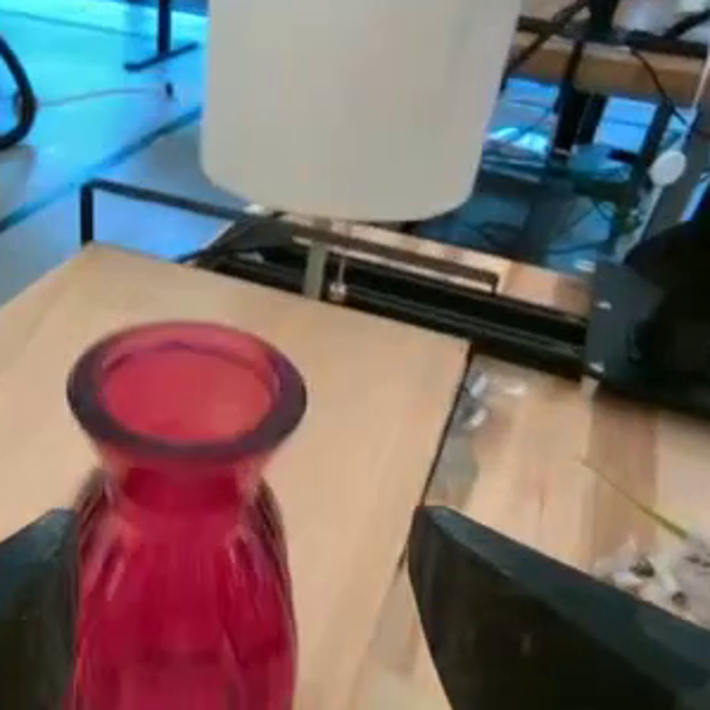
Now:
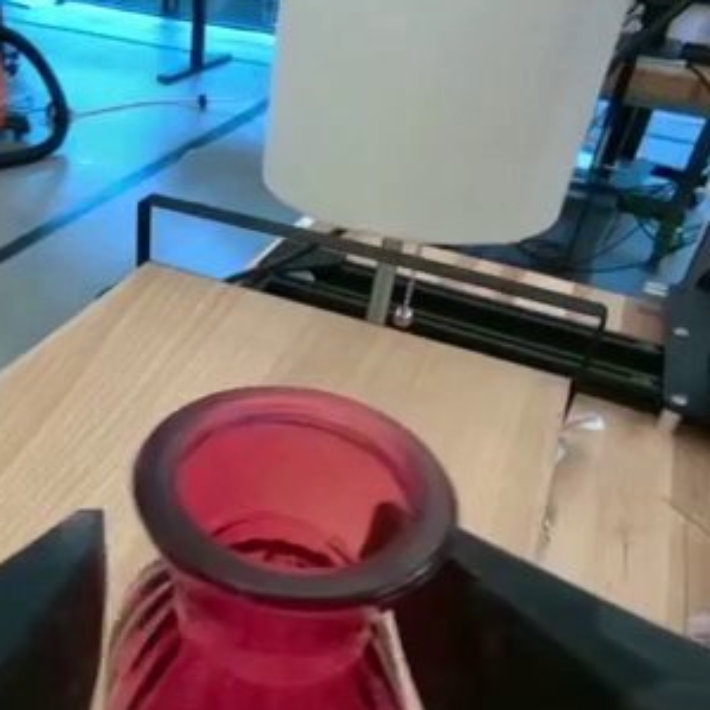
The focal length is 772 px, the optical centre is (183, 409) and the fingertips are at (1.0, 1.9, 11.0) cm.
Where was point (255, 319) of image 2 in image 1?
[194, 294]
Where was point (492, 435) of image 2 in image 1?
[399, 391]
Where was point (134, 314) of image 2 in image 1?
[76, 291]
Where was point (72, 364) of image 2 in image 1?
[16, 339]
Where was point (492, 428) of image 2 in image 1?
[400, 385]
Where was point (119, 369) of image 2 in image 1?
[61, 341]
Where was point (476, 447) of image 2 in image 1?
[382, 401]
